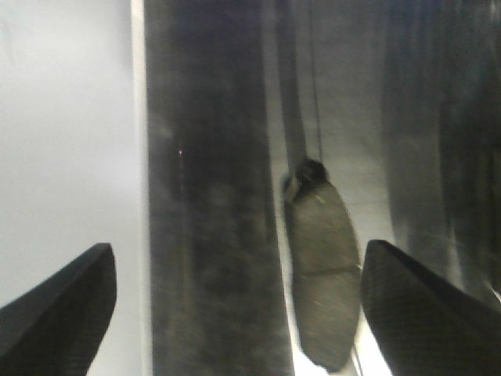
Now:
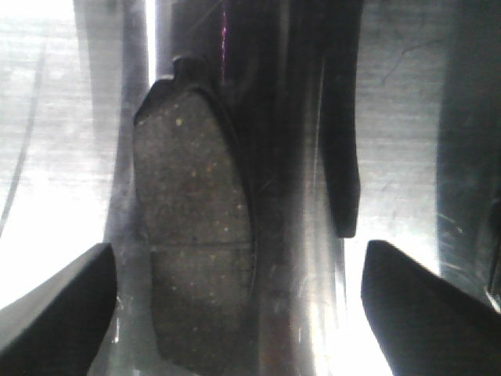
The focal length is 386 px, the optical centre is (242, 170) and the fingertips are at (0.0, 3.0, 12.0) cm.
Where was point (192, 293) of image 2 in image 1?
[328, 305]
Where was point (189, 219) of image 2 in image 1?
[326, 255]
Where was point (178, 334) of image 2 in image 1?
[320, 337]
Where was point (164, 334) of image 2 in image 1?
[311, 338]
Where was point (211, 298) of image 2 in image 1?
[340, 307]
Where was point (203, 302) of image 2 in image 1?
[335, 311]
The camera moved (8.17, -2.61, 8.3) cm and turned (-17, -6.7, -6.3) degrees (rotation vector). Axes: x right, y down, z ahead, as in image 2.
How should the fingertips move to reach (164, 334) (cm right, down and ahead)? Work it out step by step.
In image 1: (311, 338)
Lens distortion: small
Without the rotation = (311, 338) rotated by (17, 6.7, 6.3) degrees = (339, 225)
Disparity in x = 339 - 164 = 175 px
Pixels from centre = 339 - 242 = 97 px
Depth = (focal length * move right - pixels from centre * move ahead) / disparity = (386 * 8.17 - 97 * 8.3) / 175 = (3153.62 - 805.1) / 175 = 2348.52 / 175 = 13.4 cm
Right of the camera = (x - centre x) * depth / focal length = (164 - 242) * 13.4 / 386 = -2.7 cm
Down from the camera = (y - centre y) * depth / focal length = (334 - 170) * 13.4 / 386 = 5.7 cm
From the fingertips = (right, down, depth) - fingertips = (-2.7, 5.7, 13.4) - (0.0, 3.0, 12.0) = (-2.7, 2.7, 1.4) cm
Between the fingers? no
